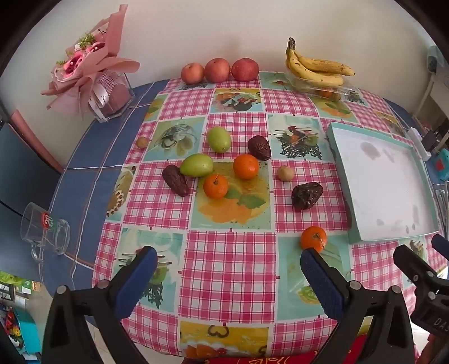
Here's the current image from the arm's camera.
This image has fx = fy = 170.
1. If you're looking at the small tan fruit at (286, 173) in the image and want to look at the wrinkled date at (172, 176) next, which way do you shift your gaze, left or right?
left
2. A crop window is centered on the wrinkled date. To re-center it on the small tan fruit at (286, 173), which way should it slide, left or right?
right
